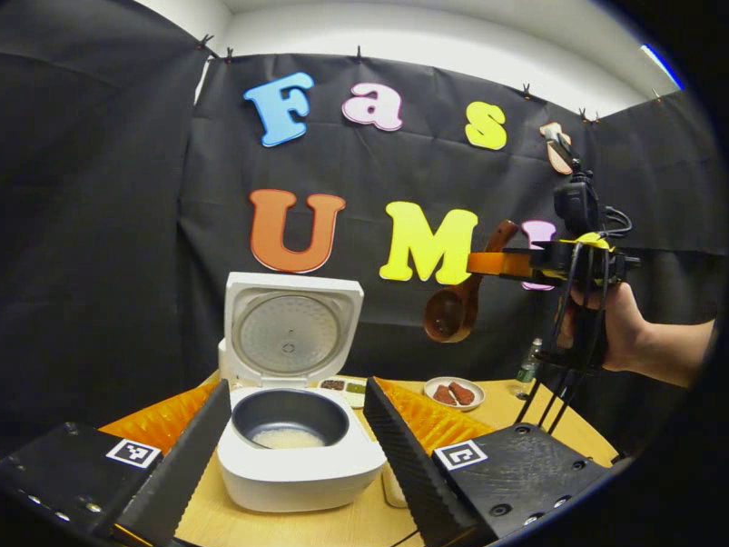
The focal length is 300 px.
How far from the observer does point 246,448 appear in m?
0.293

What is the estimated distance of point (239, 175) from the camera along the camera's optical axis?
837 mm

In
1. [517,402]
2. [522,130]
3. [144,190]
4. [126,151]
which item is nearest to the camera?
[126,151]

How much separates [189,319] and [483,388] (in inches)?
39.47

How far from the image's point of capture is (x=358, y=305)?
1.563 feet

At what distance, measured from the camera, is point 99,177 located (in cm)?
45.4

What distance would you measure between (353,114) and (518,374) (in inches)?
42.94

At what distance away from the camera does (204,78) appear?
73.2 centimetres

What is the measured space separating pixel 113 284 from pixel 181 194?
1.332 ft

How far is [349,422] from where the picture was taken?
0.408 m

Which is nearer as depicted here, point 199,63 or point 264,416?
point 264,416

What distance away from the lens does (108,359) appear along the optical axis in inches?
21.09

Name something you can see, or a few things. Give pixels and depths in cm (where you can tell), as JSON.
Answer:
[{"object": "wooden spoon", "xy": [456, 304]}, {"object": "white rice cooker", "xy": [301, 463], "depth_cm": 27.7}, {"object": "dark inner pot", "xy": [288, 422], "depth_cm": 49.3}, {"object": "bottle", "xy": [528, 362], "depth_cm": 72.7}, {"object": "shallow dish", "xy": [342, 387]}]

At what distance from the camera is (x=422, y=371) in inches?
37.70

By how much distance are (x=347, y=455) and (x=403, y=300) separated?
669 millimetres

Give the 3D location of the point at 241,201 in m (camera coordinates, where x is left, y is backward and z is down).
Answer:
(0.394, -0.847, -0.266)

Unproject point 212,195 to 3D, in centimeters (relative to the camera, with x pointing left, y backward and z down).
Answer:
(48.2, -80.9, -28.5)

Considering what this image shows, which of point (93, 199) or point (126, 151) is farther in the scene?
point (126, 151)
